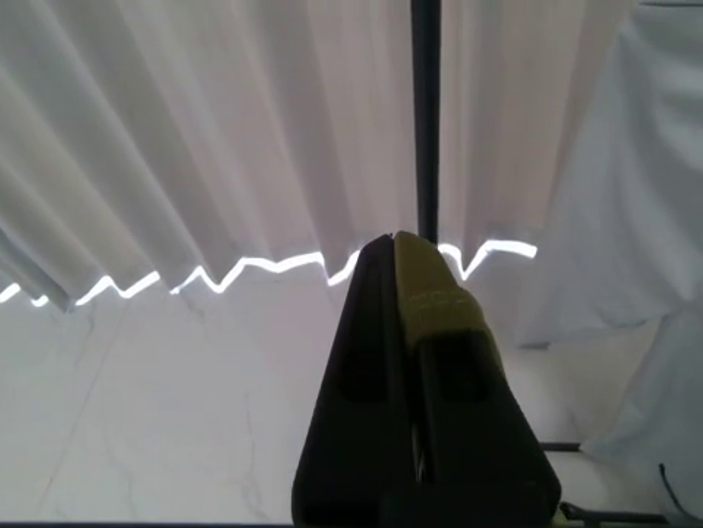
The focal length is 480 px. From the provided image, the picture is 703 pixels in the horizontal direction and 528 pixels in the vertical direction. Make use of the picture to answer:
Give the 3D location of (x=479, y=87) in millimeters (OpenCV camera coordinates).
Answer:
(274, -376, 1017)

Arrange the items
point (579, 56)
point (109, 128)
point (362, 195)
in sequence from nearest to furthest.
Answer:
point (579, 56)
point (109, 128)
point (362, 195)

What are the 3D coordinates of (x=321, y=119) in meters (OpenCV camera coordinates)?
(-0.070, -0.345, 1.147)

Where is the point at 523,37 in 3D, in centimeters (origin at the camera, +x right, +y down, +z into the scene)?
(34.8, -45.7, 96.0)

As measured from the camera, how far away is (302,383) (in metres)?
1.29

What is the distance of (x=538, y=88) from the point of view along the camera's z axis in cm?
106.0

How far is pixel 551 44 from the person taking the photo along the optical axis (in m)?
0.97

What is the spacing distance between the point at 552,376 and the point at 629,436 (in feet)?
1.36

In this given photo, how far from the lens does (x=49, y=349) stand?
58.27 inches

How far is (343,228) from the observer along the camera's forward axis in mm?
1430

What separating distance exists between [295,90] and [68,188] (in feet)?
2.32

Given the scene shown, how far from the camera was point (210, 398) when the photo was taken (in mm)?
1304

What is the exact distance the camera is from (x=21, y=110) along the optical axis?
3.570ft

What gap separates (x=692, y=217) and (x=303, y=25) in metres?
0.78

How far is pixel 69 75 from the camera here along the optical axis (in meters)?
1.04

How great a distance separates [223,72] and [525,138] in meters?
0.73

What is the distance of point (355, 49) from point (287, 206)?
0.50 m

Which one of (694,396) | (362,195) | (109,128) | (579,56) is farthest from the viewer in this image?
(362,195)

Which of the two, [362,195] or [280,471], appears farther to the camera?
[362,195]

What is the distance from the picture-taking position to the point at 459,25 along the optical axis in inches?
36.55

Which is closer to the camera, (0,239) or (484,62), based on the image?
(484,62)

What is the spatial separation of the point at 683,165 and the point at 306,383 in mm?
1017

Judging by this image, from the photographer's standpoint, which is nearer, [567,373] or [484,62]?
[484,62]
